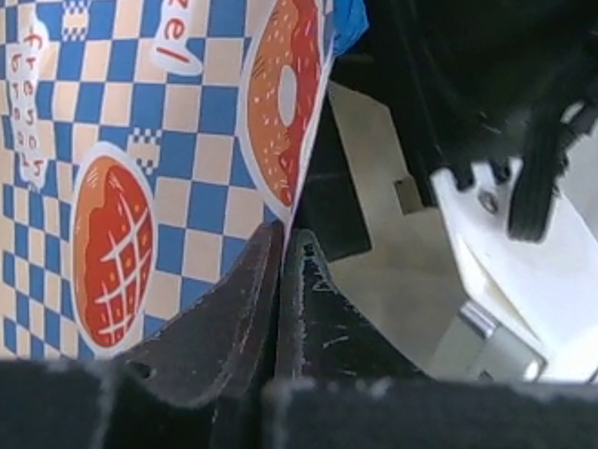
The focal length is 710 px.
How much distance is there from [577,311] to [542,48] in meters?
0.07

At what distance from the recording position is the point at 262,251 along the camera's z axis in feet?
0.41

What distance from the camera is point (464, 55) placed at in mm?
170

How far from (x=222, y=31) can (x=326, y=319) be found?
8.5 cm

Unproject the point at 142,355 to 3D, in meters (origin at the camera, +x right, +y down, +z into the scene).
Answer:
(-0.018, 0.015, 0.084)

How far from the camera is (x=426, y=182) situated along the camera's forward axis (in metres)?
0.17

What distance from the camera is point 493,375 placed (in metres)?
0.17

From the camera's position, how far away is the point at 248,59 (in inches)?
5.99

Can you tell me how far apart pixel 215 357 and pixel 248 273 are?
0.03m

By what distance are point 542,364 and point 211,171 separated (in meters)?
0.09

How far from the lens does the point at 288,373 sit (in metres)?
0.08

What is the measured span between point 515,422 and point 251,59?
0.13m

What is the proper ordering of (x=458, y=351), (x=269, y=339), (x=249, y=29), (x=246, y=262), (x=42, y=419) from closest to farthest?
1. (x=42, y=419)
2. (x=269, y=339)
3. (x=246, y=262)
4. (x=249, y=29)
5. (x=458, y=351)

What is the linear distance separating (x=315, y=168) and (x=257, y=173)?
0.02m

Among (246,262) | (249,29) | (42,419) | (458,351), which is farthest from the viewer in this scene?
(458,351)

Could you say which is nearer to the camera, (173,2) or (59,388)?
(59,388)

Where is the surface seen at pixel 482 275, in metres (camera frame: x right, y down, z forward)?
(0.044, 0.012, 0.169)

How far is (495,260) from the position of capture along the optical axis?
0.17m

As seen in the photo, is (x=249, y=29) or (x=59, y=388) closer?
(x=59, y=388)

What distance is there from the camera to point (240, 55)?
15.4cm

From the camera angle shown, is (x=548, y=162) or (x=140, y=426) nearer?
(x=140, y=426)

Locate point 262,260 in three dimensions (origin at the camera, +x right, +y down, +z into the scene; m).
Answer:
(-0.006, 0.006, 0.121)

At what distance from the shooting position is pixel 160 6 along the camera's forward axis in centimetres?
16.8
